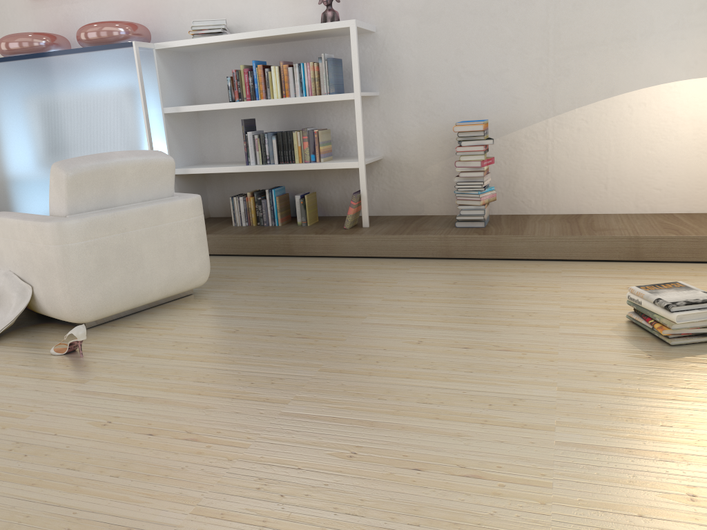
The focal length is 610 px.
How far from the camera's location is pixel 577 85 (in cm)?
411

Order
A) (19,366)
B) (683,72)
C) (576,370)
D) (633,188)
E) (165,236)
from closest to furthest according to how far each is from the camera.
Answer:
1. (576,370)
2. (19,366)
3. (165,236)
4. (683,72)
5. (633,188)

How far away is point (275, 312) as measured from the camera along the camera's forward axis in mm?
3164

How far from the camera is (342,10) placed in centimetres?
448

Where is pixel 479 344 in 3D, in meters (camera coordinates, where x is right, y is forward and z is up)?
(0.53, 2.58, -0.33)

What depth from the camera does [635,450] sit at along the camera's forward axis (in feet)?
5.72

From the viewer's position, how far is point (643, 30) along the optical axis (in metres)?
3.91

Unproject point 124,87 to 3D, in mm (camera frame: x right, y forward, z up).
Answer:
(-1668, 4463, 1296)

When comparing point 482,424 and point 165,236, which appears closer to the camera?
point 482,424

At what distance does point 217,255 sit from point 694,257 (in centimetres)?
315

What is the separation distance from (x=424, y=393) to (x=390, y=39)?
121 inches

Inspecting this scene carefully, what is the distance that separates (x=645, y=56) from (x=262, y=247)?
2.85 meters

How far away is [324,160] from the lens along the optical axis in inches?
174

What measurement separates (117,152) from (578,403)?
8.30 ft

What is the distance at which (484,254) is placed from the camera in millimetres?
3894

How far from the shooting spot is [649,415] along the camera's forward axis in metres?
1.93

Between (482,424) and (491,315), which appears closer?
(482,424)

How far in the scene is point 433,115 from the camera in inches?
176

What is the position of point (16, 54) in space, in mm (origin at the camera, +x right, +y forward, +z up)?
(-2663, 4835, 1666)

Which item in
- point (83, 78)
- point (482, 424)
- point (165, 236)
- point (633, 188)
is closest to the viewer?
point (482, 424)

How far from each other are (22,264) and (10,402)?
1017 mm

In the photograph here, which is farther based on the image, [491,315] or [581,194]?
[581,194]

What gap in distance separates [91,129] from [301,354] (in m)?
3.05
